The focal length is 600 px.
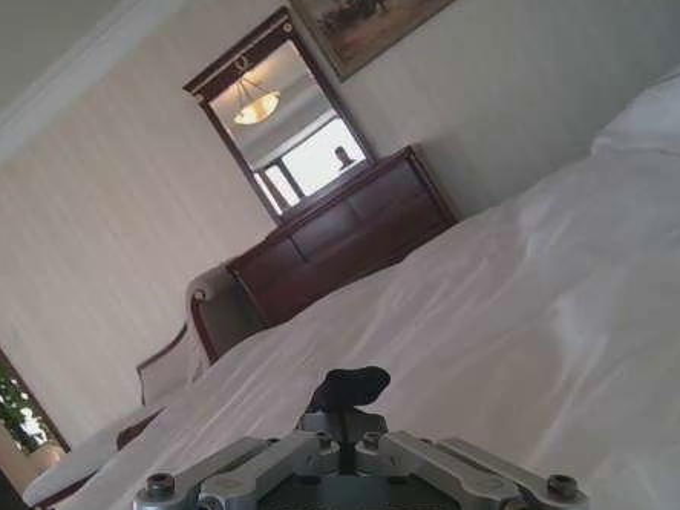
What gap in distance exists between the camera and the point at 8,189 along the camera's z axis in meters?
3.936

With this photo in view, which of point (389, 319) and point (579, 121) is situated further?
point (579, 121)

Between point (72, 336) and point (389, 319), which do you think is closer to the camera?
point (389, 319)

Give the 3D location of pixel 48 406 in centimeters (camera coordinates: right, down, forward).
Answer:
(-213.4, 111.1, 421.1)

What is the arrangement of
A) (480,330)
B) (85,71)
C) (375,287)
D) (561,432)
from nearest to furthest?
(561,432), (480,330), (375,287), (85,71)

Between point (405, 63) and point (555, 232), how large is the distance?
274.6 centimetres

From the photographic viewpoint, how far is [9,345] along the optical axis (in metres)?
4.177

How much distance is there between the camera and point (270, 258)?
10.382ft

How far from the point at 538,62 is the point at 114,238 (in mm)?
2728

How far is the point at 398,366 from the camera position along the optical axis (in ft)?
2.179

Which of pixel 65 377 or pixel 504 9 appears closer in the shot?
pixel 504 9

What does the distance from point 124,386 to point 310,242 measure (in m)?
1.915

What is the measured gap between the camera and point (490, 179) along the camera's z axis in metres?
3.337

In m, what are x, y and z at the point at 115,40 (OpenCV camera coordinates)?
(-1.339, -1.276, 3.560)

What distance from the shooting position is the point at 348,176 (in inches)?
136.10

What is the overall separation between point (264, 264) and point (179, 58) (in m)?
1.370

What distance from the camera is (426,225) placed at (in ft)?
9.696

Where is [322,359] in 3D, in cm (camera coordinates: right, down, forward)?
(-2.8, 16.1, 91.2)

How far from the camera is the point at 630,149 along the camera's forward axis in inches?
43.11

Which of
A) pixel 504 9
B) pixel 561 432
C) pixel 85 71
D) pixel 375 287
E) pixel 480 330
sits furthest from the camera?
pixel 85 71

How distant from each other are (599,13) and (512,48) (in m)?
0.430

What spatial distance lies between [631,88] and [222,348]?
245.9 cm

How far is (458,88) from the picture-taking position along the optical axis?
327.9 centimetres
